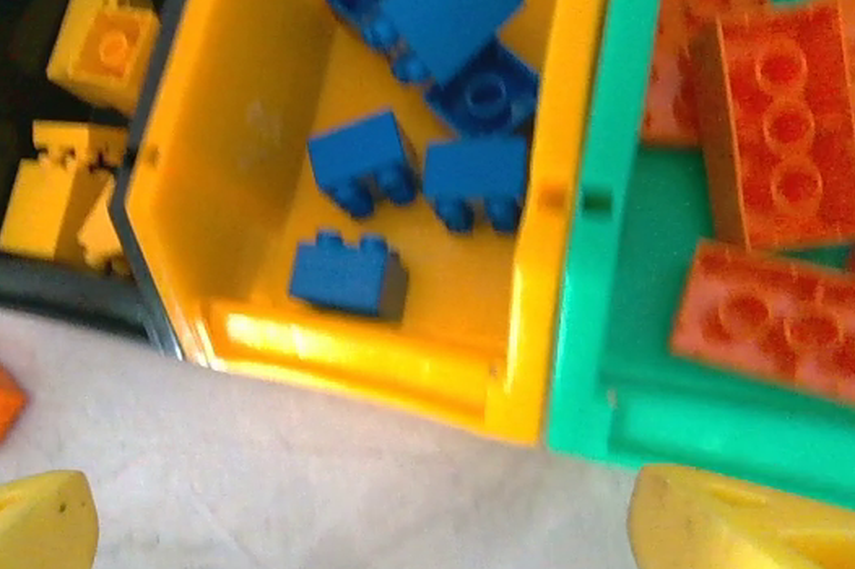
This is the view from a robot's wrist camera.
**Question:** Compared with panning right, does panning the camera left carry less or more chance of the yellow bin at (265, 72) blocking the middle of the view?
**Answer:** more

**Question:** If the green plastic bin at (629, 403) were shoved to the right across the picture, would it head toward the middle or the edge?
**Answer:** the edge

